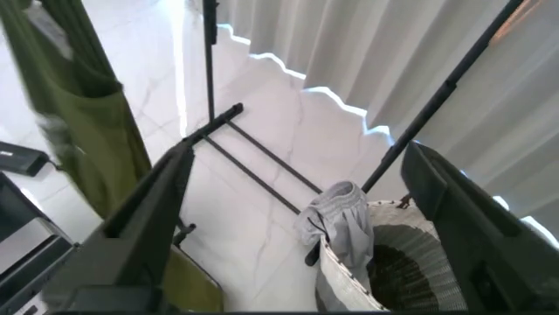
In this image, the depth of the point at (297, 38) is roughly 1.54 m.
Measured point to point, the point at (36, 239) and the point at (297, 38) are 1.42 m apart.
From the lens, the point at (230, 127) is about 1.38 m away.
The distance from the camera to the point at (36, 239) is 0.49 m.
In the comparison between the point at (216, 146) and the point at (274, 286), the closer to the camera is the point at (274, 286).
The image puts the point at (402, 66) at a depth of 1.24 m.
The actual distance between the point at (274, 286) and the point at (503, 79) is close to 1.15 m.
